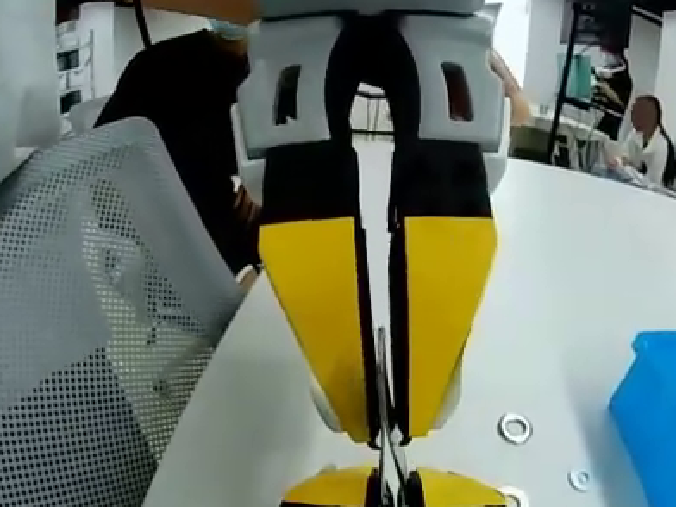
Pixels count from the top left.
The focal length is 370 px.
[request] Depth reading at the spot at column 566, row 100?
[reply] I'd estimate 151.4 centimeters.
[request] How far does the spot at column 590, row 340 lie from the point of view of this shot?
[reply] The depth is 21.5 centimeters.
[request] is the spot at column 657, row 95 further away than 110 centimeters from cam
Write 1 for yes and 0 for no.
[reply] 1
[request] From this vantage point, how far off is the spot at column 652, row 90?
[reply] 280.5 centimeters from the camera.
